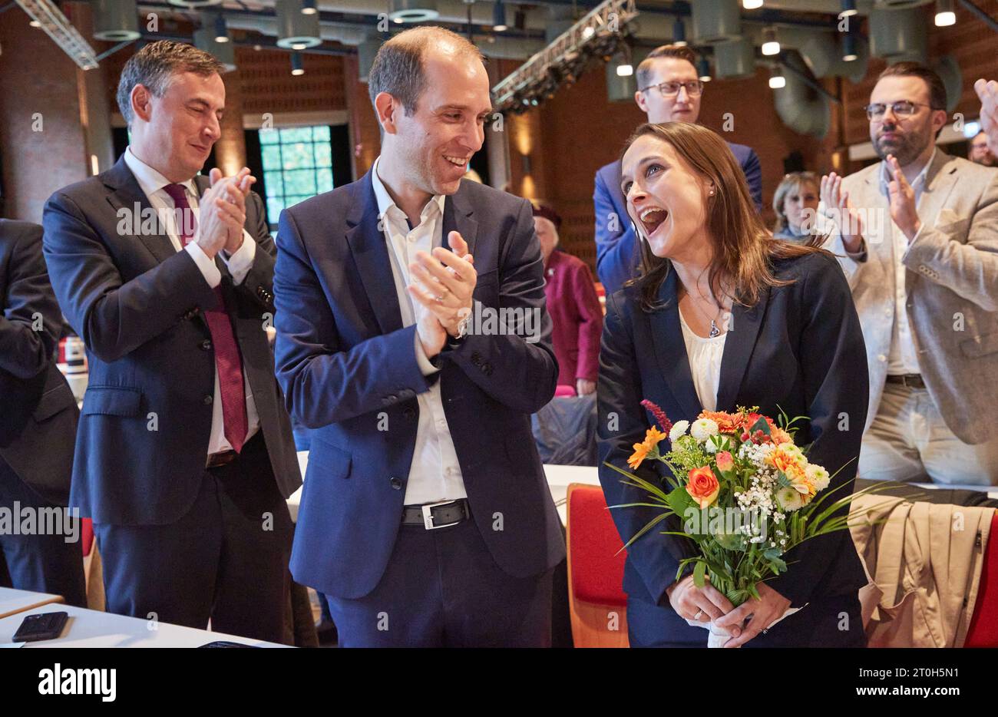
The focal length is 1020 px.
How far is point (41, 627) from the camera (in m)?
2.023
